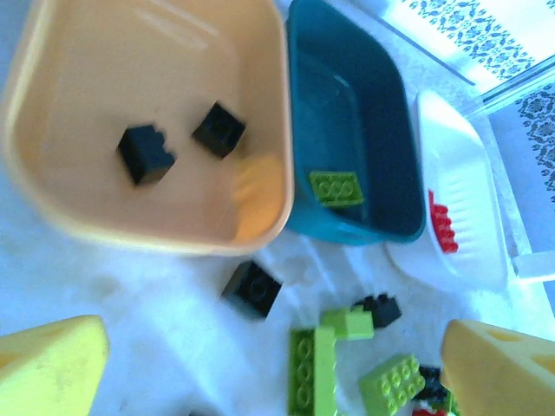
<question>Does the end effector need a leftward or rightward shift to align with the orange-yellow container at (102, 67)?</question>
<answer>left</answer>
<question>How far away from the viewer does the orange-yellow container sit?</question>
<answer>25.0 cm</answer>
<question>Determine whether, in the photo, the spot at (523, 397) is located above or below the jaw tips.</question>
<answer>below</answer>
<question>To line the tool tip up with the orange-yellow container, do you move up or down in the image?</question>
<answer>up</answer>
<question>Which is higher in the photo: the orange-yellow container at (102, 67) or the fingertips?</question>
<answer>the orange-yellow container at (102, 67)</answer>
